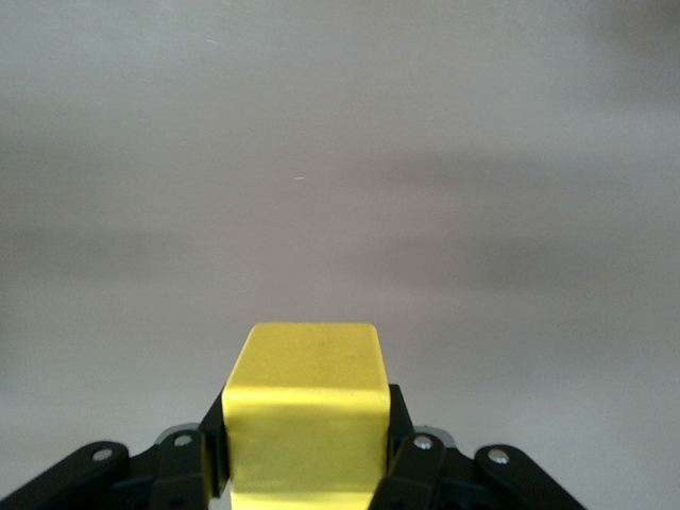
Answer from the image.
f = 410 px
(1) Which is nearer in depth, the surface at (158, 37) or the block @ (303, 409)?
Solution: the block @ (303, 409)
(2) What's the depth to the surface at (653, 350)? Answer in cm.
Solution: Roughly 52.0 cm from the viewpoint.
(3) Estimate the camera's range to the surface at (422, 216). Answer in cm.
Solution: 44.1 cm, roughly.
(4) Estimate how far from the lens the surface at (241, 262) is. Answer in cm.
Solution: Around 46.0 cm.
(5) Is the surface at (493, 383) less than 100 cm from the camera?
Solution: Yes
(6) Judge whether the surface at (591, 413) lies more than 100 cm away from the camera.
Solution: No
